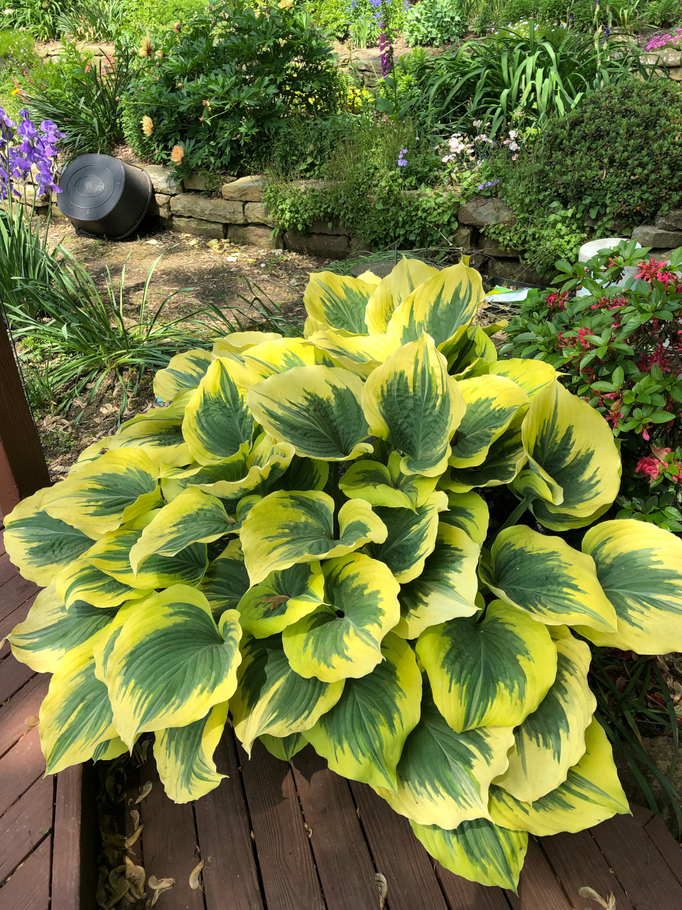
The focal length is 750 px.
[request] please estimate depth for the variegated hosta leaf at (x=553, y=726)
[reply] about 115 cm
[request] Which lies at the greater depth: the black plastic planter at (x=103, y=196) or pixel (x=125, y=687)?
[reply] the black plastic planter at (x=103, y=196)
[request] How far does pixel (x=23, y=275) lie from the point of view of this shot?
[reply] about 221 cm
[request] Answer this for the image: pixel (x=532, y=251) closer to the camera than pixel (x=269, y=199)? Answer yes or no.
[reply] yes
[request] Give me the direct distance from the black plastic planter at (x=103, y=196) to the variegated hosta leaf at (x=553, y=726).
[reply] about 267 cm
